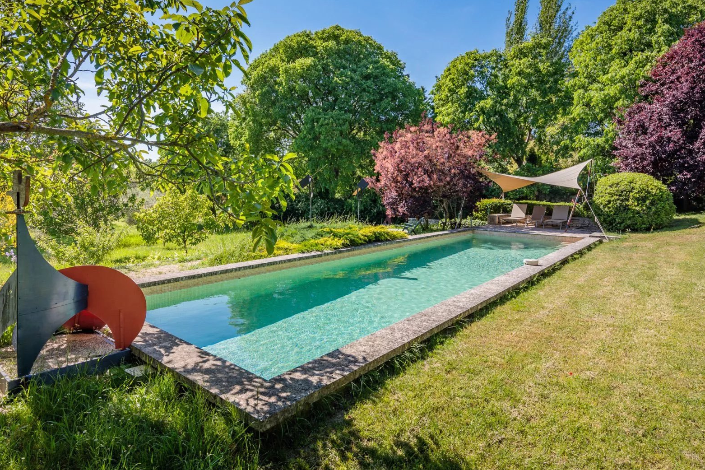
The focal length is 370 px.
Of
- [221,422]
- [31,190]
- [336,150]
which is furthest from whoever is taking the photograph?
[336,150]

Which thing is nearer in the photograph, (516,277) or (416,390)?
(416,390)

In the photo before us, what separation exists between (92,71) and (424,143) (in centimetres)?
1236

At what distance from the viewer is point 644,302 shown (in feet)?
17.7

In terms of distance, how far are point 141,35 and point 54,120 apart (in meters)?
0.94

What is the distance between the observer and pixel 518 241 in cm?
1394

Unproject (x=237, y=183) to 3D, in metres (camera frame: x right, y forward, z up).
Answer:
(-0.76, 2.35, 0.34)

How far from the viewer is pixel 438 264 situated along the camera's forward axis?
992 cm

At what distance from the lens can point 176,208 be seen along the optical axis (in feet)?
32.9

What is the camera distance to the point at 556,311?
5058 mm

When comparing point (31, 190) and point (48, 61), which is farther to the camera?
point (31, 190)

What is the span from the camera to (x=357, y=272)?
29.2 feet

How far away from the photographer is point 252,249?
2060 millimetres

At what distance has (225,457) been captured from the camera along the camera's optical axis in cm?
220

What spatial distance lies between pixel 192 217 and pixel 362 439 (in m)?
9.23

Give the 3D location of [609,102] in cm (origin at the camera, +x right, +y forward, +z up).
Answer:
(1174, 1719, 613)

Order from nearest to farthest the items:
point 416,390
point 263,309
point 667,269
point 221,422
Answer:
point 221,422
point 416,390
point 263,309
point 667,269

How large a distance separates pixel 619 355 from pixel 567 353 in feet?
1.56

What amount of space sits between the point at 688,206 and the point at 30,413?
70.8 feet

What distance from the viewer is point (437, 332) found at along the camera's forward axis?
4.21 metres

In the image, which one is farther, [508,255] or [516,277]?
[508,255]

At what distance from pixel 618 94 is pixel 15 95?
2090 cm

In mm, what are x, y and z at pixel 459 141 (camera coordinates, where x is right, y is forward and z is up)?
(4084, 14275, 3659)
